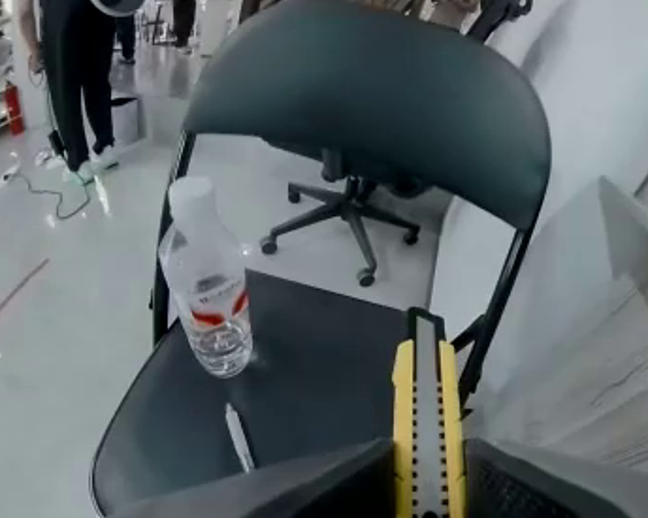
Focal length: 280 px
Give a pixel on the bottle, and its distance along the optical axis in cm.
<206, 291>, 24.0 cm
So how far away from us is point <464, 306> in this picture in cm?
About 64.9 cm.
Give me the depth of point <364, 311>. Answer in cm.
About 43.5 cm.
